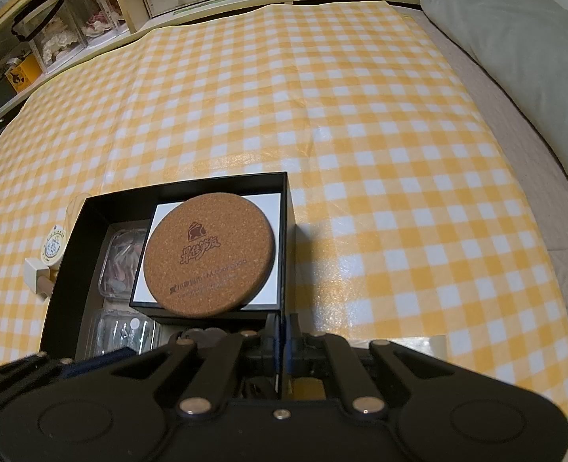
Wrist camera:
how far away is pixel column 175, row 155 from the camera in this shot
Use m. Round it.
Pixel column 175, row 155 has a depth from the camera of 0.33 meters.
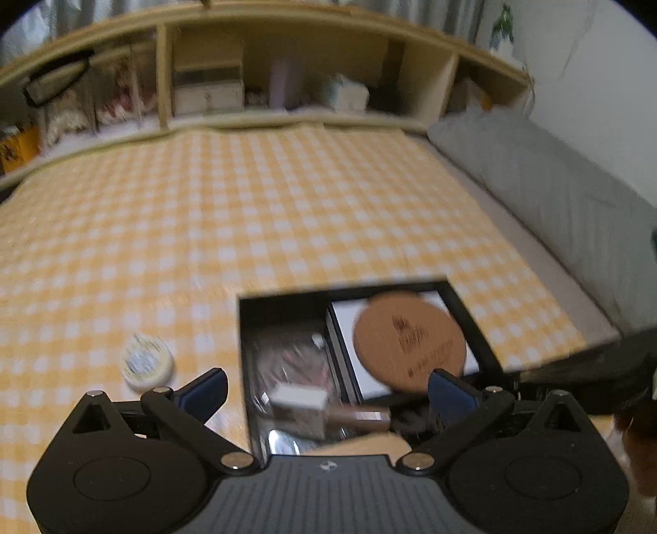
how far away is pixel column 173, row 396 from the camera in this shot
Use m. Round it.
Pixel column 173, row 396 has a depth from the camera of 0.09 meters.
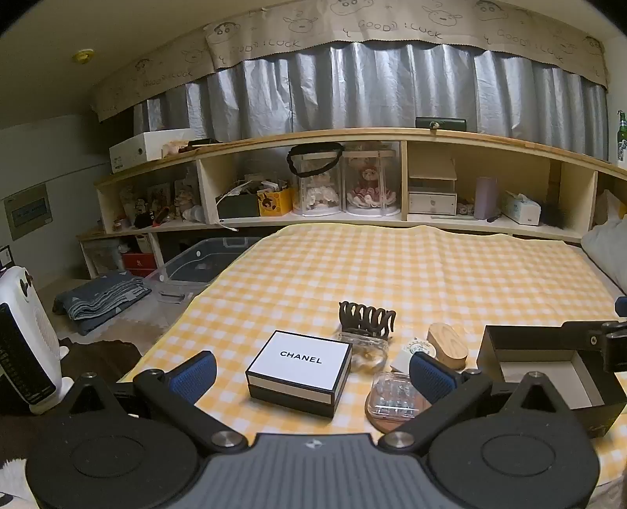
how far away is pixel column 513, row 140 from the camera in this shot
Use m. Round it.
Pixel column 513, row 140 has a depth from the camera of 0.62 meters.
